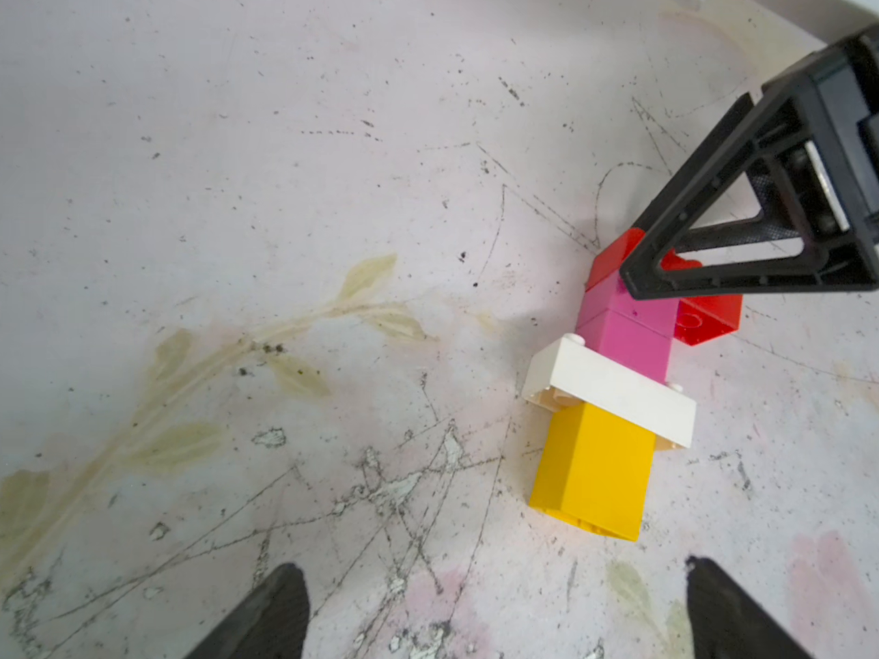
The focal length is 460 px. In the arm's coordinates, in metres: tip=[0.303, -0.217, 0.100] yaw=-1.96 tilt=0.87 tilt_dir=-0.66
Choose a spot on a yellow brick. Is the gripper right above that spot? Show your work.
Yellow brick: pixel (594, 471)
Where the gripper would land: (429, 555)
Error right in the picture ≈ 0.054 m
Error up in the picture ≈ 0.026 m
Picture right, in the arm's axes = (cos(yaw), sin(yaw)) = (cos(-1.96), sin(-1.96)) = (-0.379, -0.925)
Picture up, in the arm's axes = (-sin(yaw), cos(yaw)) = (0.925, -0.379)
Move = error right × picture right + error up × picture up = 0.054 × (-0.379, -0.925) + 0.026 × (0.925, -0.379) = (0.004, -0.060) m
Target = tip + move = (0.303, -0.217) + (0.004, -0.060) = (0.307, -0.277) m
Distance to move = √(0.004² + (-0.060)²) = 0.060 m
Lined up (within 0.02 m)? 0.060 ≥ 0.02, so no
